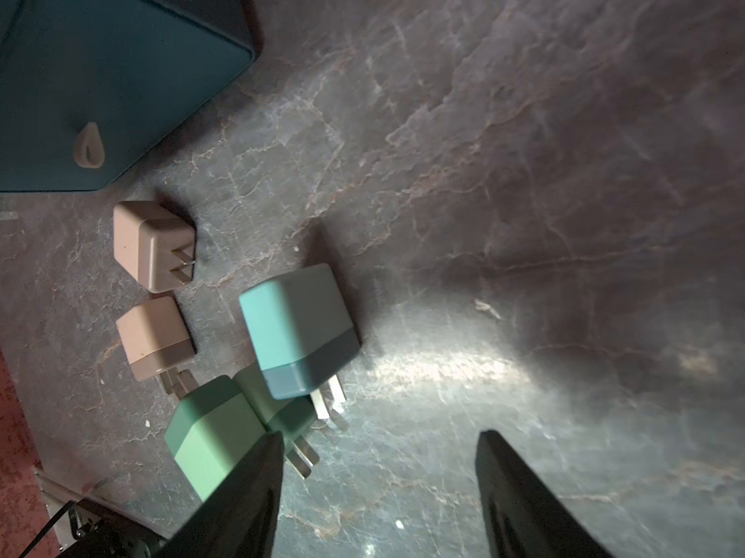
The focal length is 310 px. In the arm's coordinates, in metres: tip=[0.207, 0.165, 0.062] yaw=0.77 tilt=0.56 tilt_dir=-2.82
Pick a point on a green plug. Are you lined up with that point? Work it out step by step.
Green plug: at (212, 435)
Going straight down, the gripper lands at: (436, 370)
Error right in the image ≈ -0.087 m
Error up in the image ≈ -0.030 m
Image right, in the arm's axes = (cos(yaw), sin(yaw)) = (cos(0.77), sin(0.77)) = (0.718, 0.696)
Image up, in the arm's axes = (-sin(yaw), cos(yaw)) = (-0.696, 0.718)
Move = error right × image right + error up × image up = -0.087 × (0.718, 0.696) + (-0.030) × (-0.696, 0.718) = (-0.042, -0.082) m
Target = tip + move = (0.207, 0.165) + (-0.042, -0.082) = (0.165, 0.083) m
Length of the move = √((-0.042)² + (-0.082)²) = 0.092 m
Lined up (within 0.02 m)? 0.092 ≥ 0.02, so no
